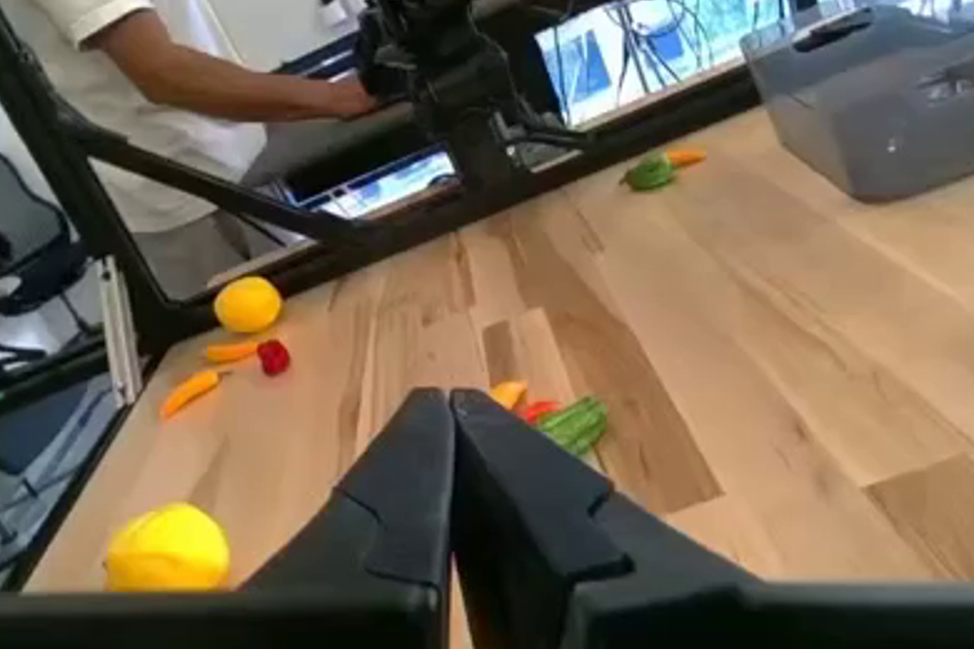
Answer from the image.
[request] If the gripper swept sideways toward the yellow fruit at column 171, row 545, which of its sides, right or left, would the gripper reach last, as seen from the camera?
A) left
B) right
[reply] A
[request] Gripper's trailing side when heading for the yellow fruit at column 171, row 545, camera view: left or right?
A) right
B) left
[reply] A
